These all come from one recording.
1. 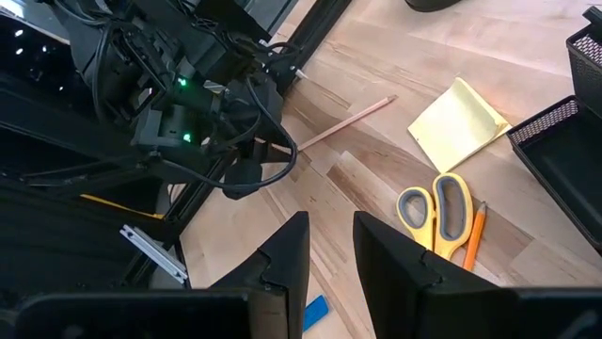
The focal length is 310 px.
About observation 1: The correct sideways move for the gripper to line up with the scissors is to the right.
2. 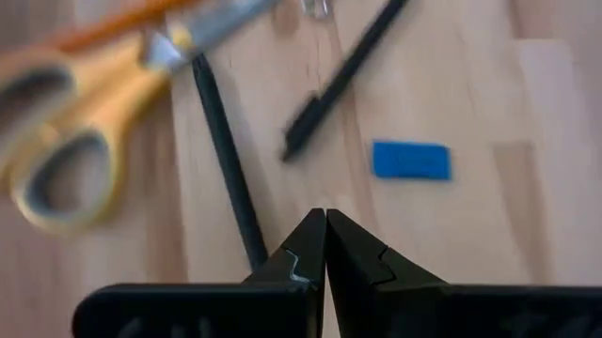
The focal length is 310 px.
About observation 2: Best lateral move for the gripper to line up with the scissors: left.
